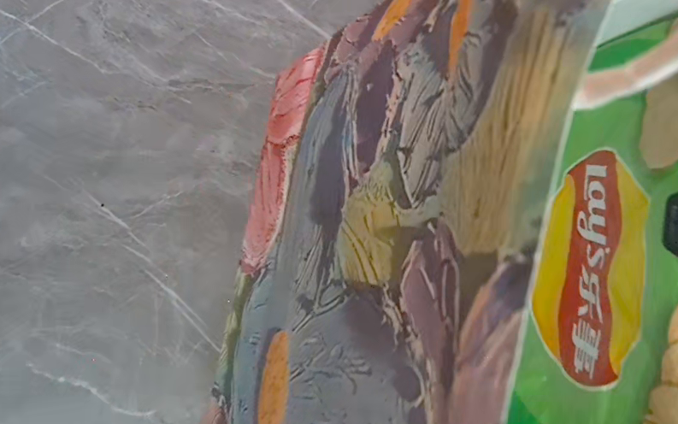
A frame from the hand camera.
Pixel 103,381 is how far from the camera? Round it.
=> 39 cm
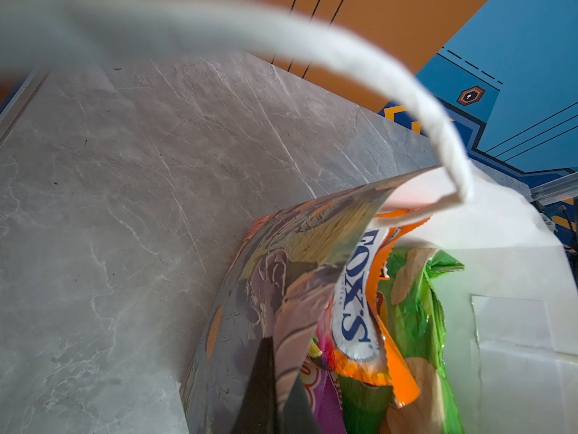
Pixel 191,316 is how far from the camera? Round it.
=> 30 cm
